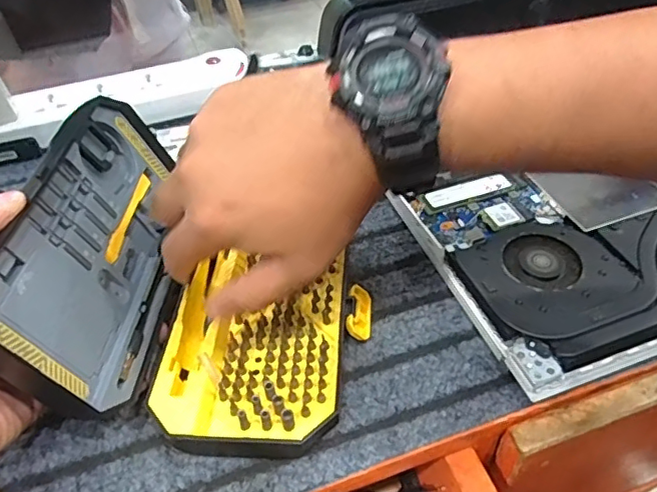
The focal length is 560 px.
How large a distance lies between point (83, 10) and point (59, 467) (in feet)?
1.993

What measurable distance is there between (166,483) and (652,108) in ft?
0.957

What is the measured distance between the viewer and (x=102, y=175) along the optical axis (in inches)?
13.53

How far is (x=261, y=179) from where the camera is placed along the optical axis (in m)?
0.239

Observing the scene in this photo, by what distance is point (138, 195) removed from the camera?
0.371 meters

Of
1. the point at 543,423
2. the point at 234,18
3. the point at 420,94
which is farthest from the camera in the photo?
the point at 234,18

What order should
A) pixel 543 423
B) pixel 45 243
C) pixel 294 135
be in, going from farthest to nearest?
pixel 543 423, pixel 45 243, pixel 294 135

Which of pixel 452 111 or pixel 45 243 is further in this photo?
pixel 45 243

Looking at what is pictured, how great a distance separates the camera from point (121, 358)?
0.310m

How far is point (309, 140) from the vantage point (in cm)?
23.4

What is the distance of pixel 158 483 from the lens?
11.82 inches

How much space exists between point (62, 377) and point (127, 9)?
2.308 feet

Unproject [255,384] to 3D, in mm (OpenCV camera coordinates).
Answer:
(-41, 79, 319)

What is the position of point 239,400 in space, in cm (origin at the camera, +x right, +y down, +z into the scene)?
(-4.9, 8.6, 31.2)

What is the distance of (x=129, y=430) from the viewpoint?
0.322m

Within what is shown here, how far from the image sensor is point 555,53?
22.2cm

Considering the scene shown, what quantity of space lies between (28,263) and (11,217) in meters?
0.024

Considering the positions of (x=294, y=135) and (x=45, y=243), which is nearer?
(x=294, y=135)

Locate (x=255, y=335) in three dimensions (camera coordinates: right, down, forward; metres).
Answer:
(-0.044, 0.055, 0.343)

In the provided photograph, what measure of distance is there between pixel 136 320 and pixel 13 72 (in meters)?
0.552

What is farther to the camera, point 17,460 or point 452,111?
point 17,460

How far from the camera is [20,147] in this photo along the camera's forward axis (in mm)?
497

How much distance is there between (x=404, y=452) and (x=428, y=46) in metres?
0.211
